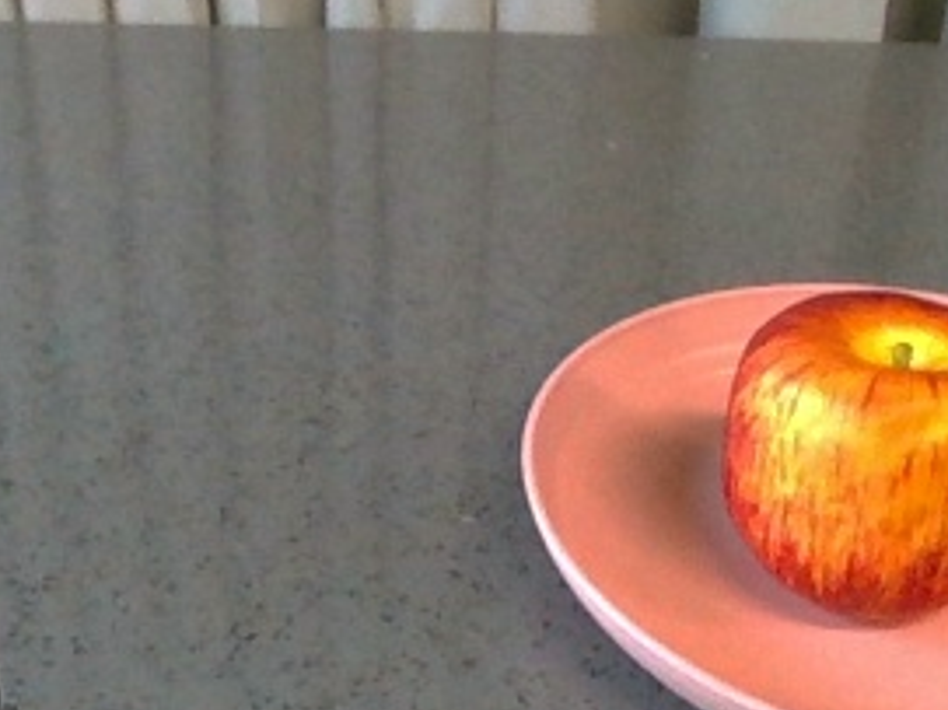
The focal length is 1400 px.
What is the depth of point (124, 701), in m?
0.309
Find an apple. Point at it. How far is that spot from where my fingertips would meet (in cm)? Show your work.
Where the fingertips would meet: at (555, 632), depth ≈ 10.2 cm
Apple: at (879, 431), depth ≈ 29.1 cm
Ahead = object depth - fingertip depth = 29.1 - 10.2 = 18.9 cm
Right of the fingertips ≈ 8.4 cm
Down from the fingertips ≈ -0.2 cm
Distance = √(ahead² + right² + down²) = √(18.9² + 8.4² + (-0.2)²) = 20.7 cm
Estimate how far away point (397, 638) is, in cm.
32.7
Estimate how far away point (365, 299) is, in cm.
47.8
